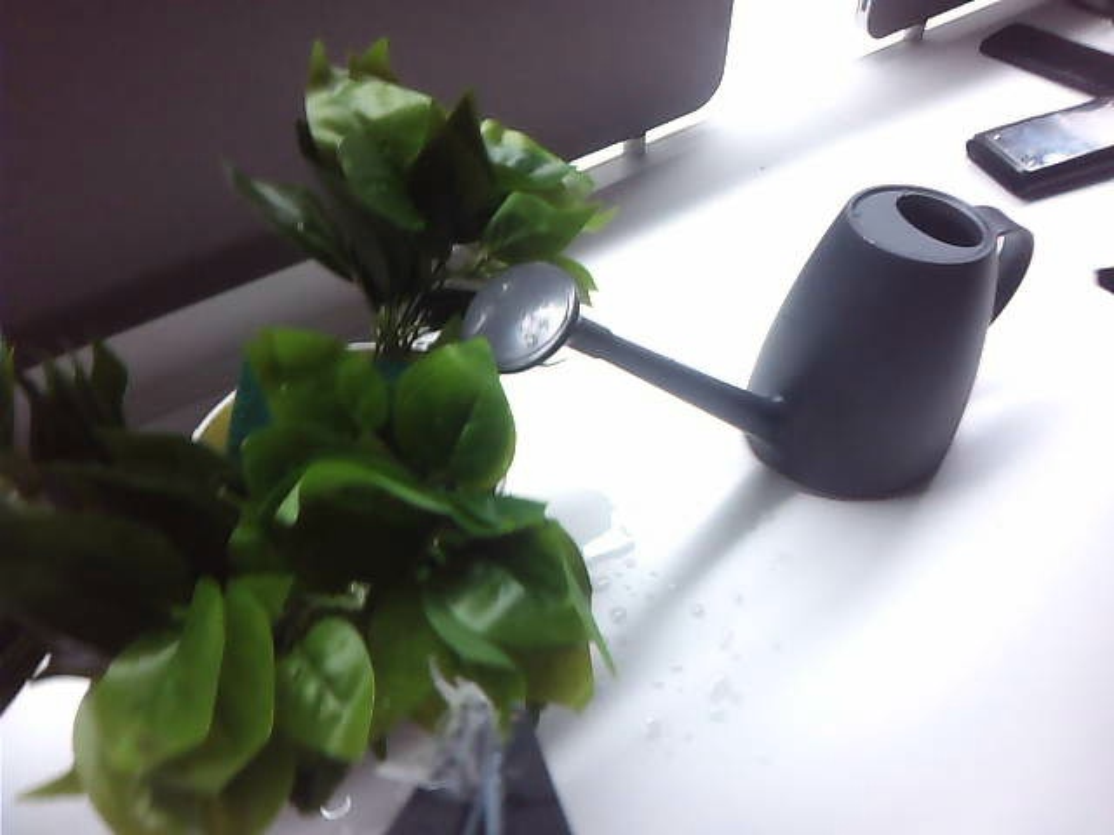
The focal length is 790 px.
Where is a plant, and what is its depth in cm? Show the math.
Position in the image: (439, 195)
Endpoints: (365, 295), (485, 120)
Size in the image = √((485 − 365)² + (295 − 120)²) = 212 px
True size ≈ 10.5 cm
Depth = focal length × true size ÷ size in the image = 790 × 10.5 ÷ 212 = 39.1 cm
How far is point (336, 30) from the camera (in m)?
0.535
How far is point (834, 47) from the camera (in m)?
0.918
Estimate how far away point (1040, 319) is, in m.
0.628
